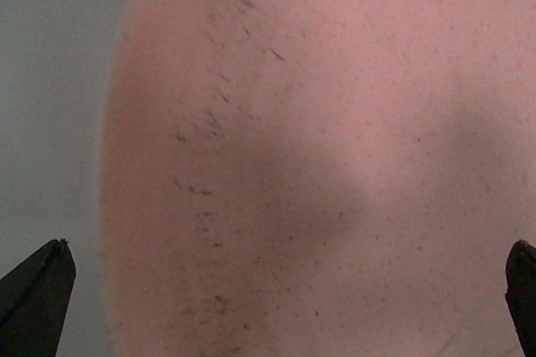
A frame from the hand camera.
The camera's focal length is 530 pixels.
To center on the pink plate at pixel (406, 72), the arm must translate right.
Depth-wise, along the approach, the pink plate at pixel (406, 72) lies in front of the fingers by 1.7 in.
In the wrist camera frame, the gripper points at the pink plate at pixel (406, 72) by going up.
